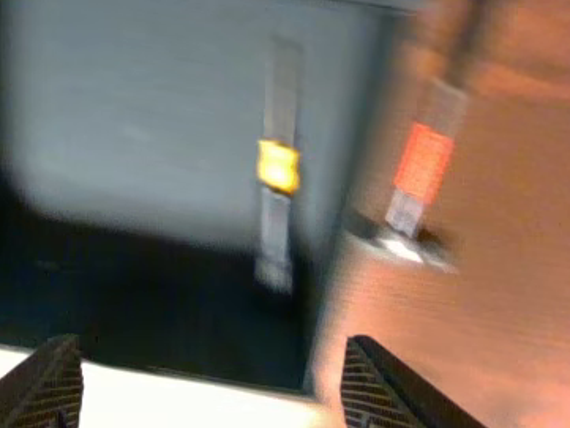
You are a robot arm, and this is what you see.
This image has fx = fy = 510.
Operator: How far off is point <474, 26> from whoever took this picture? Give it in centimetres.
Robot: 26.7 centimetres
Operator: How far off is point <444, 349> from whoever took this picture? Give it in centimetres.
Robot: 34.3 centimetres
Operator: How far off is point <362, 103> from whoever took this picture? Give it in centimetres.
Robot: 26.6 centimetres
Operator: How far off is point <468, 398> from whoever took this picture? Give it in centimetres.
Robot: 35.9 centimetres
